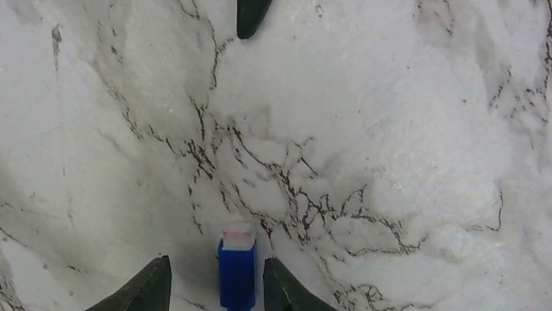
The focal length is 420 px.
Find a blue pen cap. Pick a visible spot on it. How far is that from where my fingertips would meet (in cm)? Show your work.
Where the fingertips would meet: pixel (215, 266), depth: about 14.9 cm
Blue pen cap: pixel (239, 241), depth: about 14.7 cm
Ahead = object depth - fingertip depth = 14.7 - 14.9 = -0.2 cm
Right of the fingertips: about 0.9 cm
Down from the fingertips: about -0.9 cm
Straight-line distance = sqrt(ahead^2 + right^2 + down^2) = sqrt((-0.2)^2 + 0.9^2 + (-0.9)^2) = 1.3 cm
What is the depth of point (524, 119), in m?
0.129
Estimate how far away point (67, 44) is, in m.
0.141
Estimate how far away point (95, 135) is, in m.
0.149
